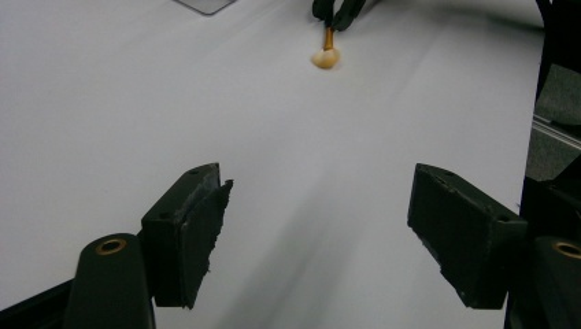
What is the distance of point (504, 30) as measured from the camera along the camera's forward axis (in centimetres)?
34.1

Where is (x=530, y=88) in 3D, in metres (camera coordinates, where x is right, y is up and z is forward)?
(0.235, 0.075, 0.288)

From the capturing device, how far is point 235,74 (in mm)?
254

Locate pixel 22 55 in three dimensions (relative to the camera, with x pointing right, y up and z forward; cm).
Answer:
(-21.8, 8.9, 24.0)

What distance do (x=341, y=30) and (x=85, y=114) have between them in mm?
240

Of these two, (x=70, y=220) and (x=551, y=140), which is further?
(x=551, y=140)

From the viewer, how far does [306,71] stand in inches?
10.42

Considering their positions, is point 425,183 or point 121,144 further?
point 121,144

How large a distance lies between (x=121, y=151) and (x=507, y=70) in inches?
14.21

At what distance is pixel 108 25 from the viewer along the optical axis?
10.70 inches

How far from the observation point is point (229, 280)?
0.164 metres

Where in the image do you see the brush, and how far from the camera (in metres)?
(326,51), 0.279 metres

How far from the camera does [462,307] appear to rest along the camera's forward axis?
6.66 inches

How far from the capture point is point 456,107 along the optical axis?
0.262 m

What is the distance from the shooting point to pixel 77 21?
0.270 metres

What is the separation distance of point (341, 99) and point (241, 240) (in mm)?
144

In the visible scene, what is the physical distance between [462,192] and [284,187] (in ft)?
0.427

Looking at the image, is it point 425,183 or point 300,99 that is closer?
point 425,183
